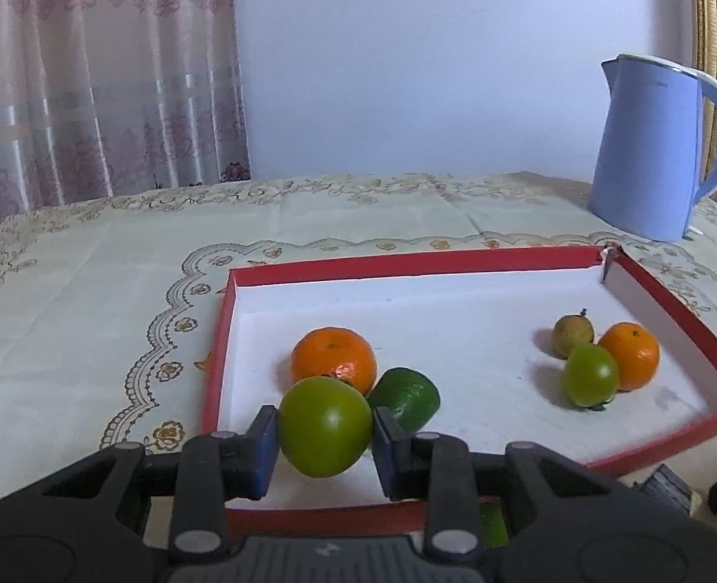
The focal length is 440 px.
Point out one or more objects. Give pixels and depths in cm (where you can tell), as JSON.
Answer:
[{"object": "small yellowish-brown fruit", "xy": [573, 335]}, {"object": "large mandarin", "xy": [334, 360], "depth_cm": 20.8}, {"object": "smaller mandarin", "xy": [629, 356], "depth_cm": 21.8}, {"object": "green persimmon", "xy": [325, 428], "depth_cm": 13.0}, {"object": "table", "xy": [46, 313], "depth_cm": 29.5}, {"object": "red tray", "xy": [216, 372], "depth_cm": 20.1}]

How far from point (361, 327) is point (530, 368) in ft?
0.362

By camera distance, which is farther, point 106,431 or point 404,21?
point 404,21

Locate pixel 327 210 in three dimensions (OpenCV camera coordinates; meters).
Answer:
(-0.033, -0.088, 0.475)

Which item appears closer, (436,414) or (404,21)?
(436,414)

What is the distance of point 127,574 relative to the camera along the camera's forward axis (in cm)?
4.5

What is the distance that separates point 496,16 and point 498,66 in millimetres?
132

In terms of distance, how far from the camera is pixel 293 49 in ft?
3.483

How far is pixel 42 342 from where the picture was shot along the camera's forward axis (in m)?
0.262

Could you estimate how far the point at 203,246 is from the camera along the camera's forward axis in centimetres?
40.4

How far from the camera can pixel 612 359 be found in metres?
0.212

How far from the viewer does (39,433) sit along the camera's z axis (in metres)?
0.190

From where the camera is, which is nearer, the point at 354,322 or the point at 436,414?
the point at 436,414

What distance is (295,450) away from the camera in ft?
0.429

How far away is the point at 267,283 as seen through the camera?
29.1cm

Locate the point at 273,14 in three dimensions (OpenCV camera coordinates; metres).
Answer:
(-0.219, -0.767, 1.021)

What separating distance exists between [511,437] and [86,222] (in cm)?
51.4

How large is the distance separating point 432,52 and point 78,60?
81.7 centimetres
